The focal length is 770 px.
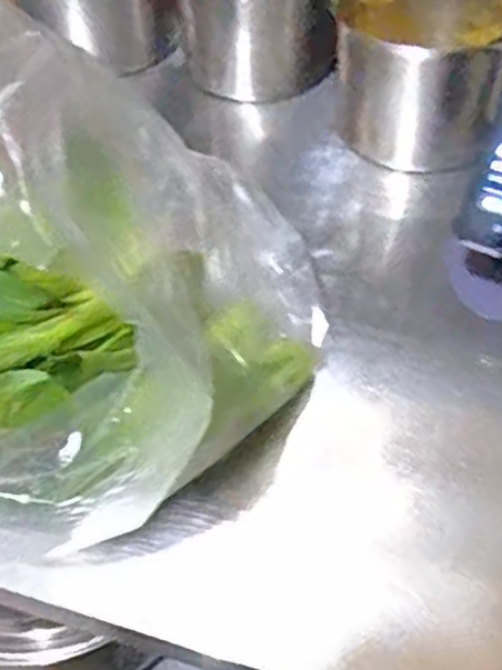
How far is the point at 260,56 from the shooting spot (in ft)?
1.935

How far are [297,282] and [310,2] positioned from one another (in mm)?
227

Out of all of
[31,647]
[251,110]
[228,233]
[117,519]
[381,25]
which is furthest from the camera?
[31,647]

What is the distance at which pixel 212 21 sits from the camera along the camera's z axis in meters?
0.588

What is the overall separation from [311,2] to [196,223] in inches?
9.41

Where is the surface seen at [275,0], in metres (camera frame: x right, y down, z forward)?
(0.017, -0.233, 0.542)

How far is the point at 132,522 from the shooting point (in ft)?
1.040

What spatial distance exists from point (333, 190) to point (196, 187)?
0.224m

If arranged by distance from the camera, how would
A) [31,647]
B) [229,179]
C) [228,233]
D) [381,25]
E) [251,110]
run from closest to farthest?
[228,233] < [229,179] < [381,25] < [251,110] < [31,647]

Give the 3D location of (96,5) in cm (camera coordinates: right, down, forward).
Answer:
(-12.0, -25.5, 59.5)

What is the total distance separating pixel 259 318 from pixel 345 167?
0.766 feet

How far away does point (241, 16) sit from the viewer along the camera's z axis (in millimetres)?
571

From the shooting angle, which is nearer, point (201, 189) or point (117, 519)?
point (117, 519)

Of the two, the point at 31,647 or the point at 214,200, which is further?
the point at 31,647

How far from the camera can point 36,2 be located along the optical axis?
61.8 cm

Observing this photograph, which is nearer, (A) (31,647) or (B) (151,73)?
(B) (151,73)

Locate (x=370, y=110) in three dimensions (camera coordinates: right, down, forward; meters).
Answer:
(0.082, -0.155, 0.541)

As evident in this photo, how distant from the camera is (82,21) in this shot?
61.2cm

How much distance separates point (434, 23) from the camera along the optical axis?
1.808ft

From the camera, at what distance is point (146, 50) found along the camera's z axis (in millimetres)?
633

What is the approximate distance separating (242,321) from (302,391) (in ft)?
0.173

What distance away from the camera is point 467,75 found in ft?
1.606

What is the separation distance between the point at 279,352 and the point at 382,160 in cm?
23.3
